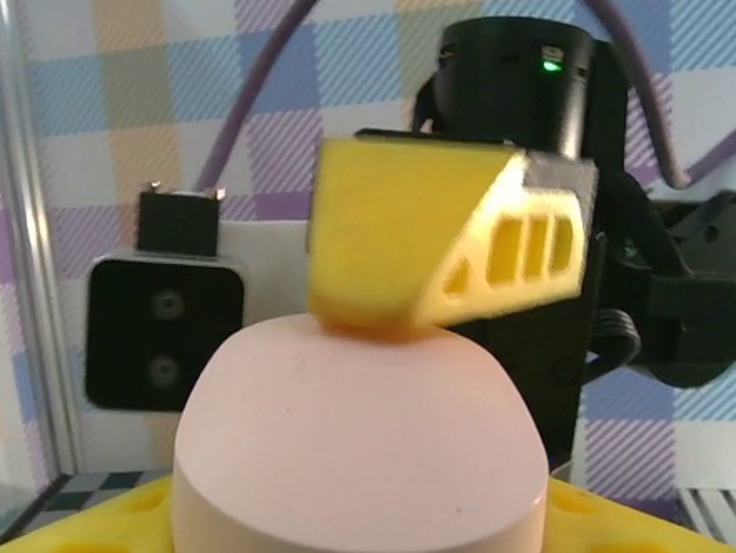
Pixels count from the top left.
Q1. Determine whether the surface at (349,329) is positioned farther from the camera than the case located at (361,450).
A1. yes

Q2. Depth of the surface at (69,174) from the viewer in m?
A2. 0.786 m

Q3. Out of the surface at (194,228) and the surface at (646,391), which is closer in?
A3. the surface at (194,228)

Q4. What's the additional depth of the surface at (448,44) compared with the surface at (149,508) in m?
A4. 0.158 m

Q5. Range to the surface at (311,478) in m?
A5. 0.060 m

